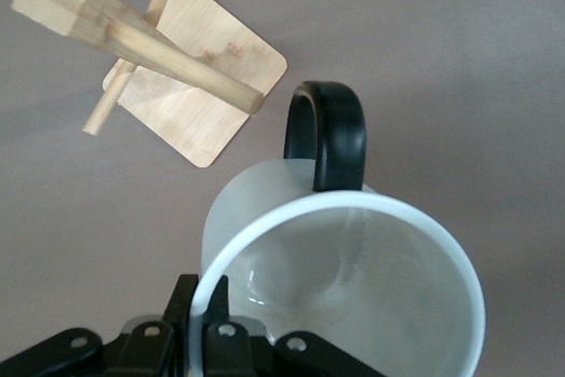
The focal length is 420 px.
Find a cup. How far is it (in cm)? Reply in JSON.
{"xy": [327, 257], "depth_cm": 20.5}
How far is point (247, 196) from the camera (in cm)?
15.2
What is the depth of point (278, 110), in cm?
48.7
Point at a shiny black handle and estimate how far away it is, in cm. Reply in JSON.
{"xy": [325, 125], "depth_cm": 13.0}
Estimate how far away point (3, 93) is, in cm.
51.0
